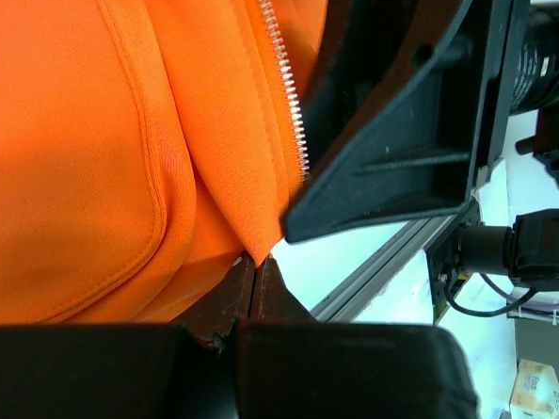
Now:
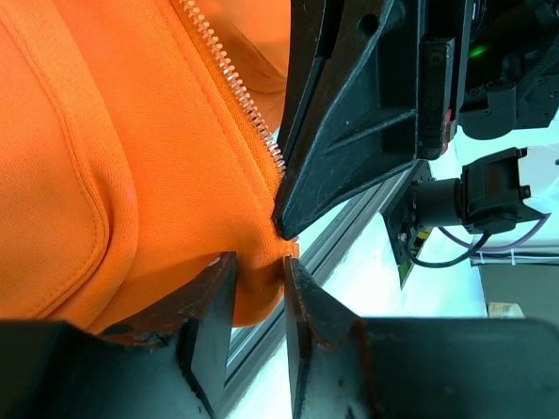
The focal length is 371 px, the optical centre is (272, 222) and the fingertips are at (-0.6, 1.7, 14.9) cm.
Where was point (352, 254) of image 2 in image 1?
[391, 288]
